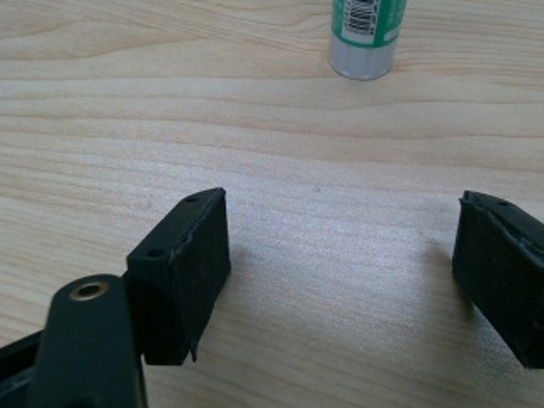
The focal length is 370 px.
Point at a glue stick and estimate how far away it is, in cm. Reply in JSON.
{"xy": [366, 19], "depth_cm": 11.9}
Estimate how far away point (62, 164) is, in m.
0.122
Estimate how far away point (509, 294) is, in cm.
7.2
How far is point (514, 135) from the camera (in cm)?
12.9
